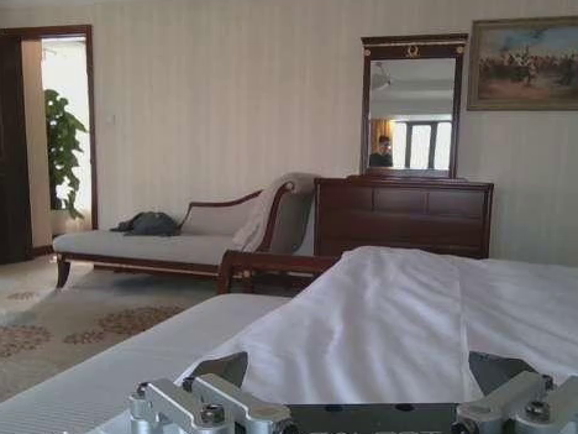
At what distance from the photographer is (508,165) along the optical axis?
10.841ft

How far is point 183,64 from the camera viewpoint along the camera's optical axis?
158.84 inches

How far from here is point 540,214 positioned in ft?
10.658

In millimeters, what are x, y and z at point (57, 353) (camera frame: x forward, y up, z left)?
(2347, -643, 1085)

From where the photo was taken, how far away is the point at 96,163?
4.337m

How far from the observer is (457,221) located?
2998 millimetres

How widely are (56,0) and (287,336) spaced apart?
178.78 inches

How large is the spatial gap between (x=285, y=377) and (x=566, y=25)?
11.305 ft

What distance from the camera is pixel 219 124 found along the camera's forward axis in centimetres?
396.8

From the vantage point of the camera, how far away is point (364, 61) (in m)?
3.511

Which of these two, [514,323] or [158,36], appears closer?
[514,323]

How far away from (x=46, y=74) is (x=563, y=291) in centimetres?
494.7

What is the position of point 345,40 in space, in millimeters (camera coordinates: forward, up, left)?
(3614, 1285, -418)

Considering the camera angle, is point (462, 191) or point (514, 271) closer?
point (514, 271)

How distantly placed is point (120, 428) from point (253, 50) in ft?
12.061

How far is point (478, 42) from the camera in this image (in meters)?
3.308

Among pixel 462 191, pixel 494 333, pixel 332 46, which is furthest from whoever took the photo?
pixel 332 46

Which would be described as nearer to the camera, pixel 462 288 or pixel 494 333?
pixel 494 333

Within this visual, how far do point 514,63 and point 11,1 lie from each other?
416.1 centimetres

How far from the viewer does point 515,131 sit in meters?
3.275

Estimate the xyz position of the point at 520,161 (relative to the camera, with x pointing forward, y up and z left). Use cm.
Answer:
(327.6, 38.8, -161.0)

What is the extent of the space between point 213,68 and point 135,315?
2.038 metres

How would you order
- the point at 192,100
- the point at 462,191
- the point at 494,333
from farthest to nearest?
the point at 192,100 → the point at 462,191 → the point at 494,333
